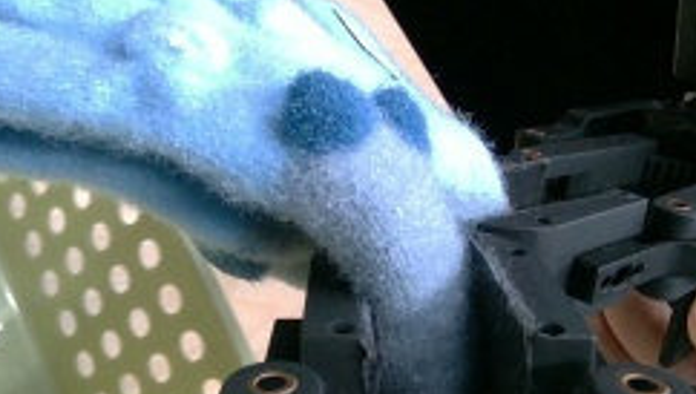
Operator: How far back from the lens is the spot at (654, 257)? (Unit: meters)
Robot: 0.128 meters
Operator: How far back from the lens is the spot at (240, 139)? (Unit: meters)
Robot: 0.081 meters
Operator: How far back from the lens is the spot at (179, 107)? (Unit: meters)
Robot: 0.080 meters
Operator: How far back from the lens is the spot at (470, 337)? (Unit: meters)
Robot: 0.084 meters
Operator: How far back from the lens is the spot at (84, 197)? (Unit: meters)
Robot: 0.199 meters
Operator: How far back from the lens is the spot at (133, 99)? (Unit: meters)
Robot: 0.080 meters
